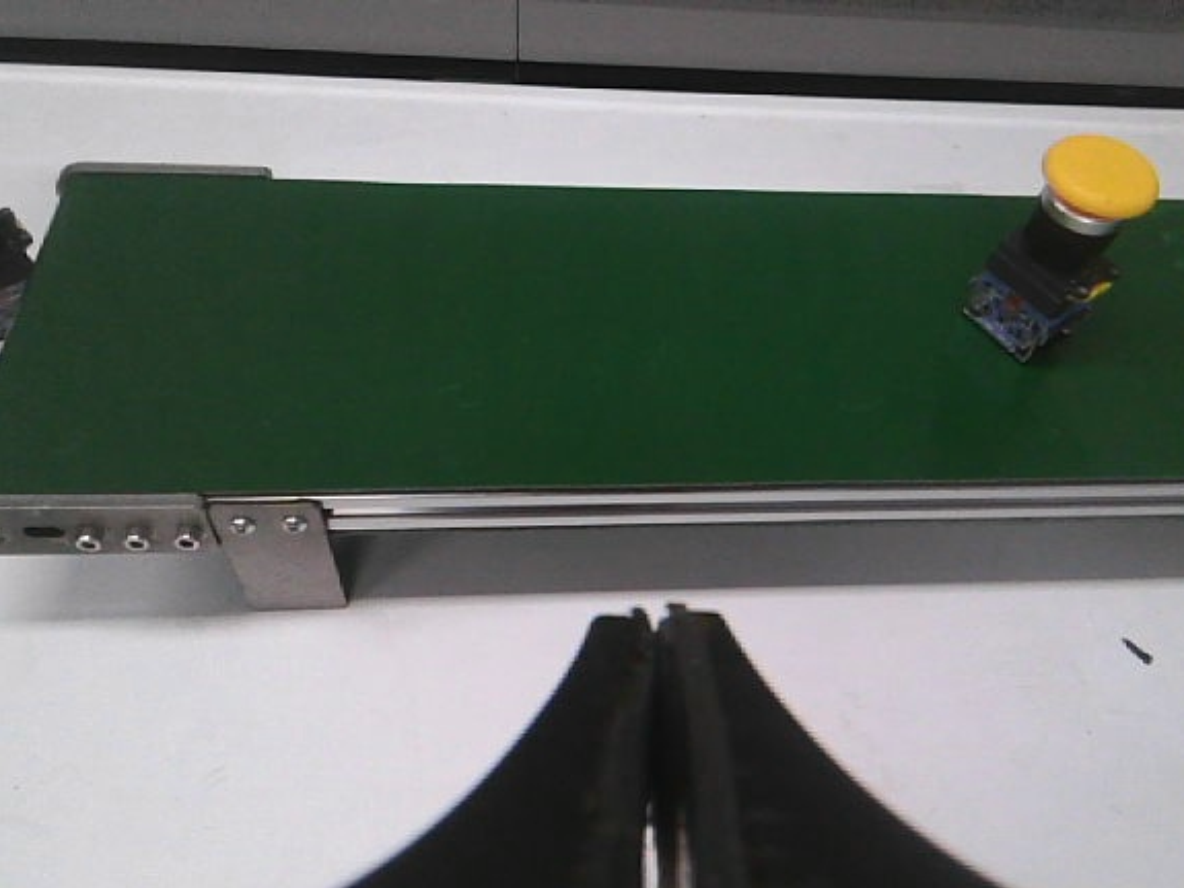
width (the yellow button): 34 mm.
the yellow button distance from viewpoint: 328 mm.
